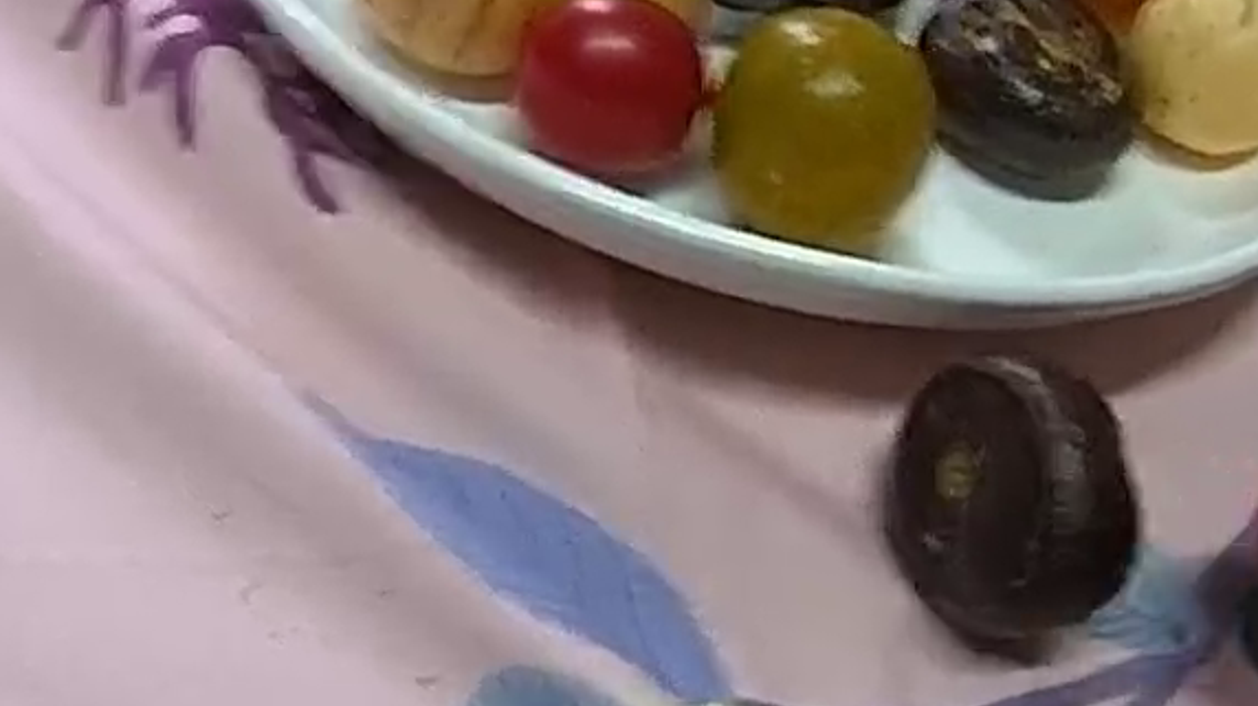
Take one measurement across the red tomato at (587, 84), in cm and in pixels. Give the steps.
Physical span ≈ 3.1 cm
Edge pixels: (515, 84), (704, 84)
Span in pixels = 704 - 515 = 189 px
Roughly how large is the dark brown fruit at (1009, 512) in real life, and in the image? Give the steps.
Physical span ≈ 4.0 cm
Edge pixels: (972, 362), (1040, 637)
Span in pixels = √((1040 - 972)² + (637 - 362)²) = 283 px
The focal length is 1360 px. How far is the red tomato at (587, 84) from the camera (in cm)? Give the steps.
Depth = focal length · physical span / span in pixels = 1360 · 3.1 / 189 = 22.3 cm
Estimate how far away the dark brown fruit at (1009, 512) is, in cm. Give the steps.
Depth = focal length · physical span / span in pixels = 1360 · 4.0 / 283 = 19.2 cm
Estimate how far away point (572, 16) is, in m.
0.216
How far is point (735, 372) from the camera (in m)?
0.218
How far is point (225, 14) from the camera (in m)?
0.242
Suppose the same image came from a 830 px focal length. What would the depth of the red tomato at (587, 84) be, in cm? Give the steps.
Depth = focal length · physical span / span in pixels = 830 · 3.1 / 189 = 13.6 cm
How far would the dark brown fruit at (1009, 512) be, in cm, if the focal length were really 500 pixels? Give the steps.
Depth = focal length · physical span / span in pixels = 500 · 4.0 / 283 = 7.1 cm
